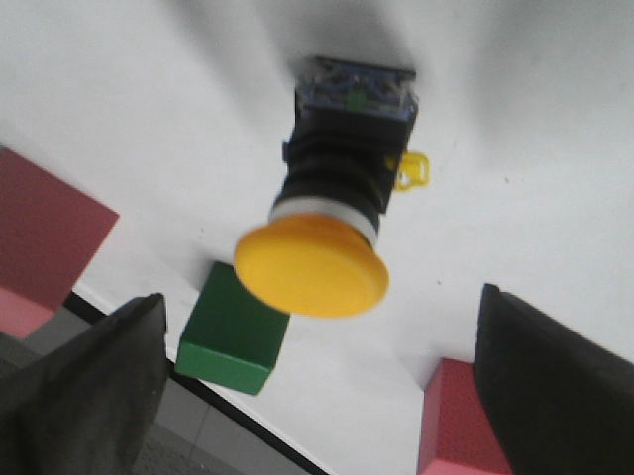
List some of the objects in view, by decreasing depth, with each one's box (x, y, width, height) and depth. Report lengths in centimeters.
- red block: [417, 359, 95, 116]; 26.3 cm
- green block: [175, 263, 114, 132]; 24.0 cm
- red block: [0, 147, 118, 190]; 22.4 cm
- yellow push button switch: [235, 214, 154, 104]; 10.4 cm

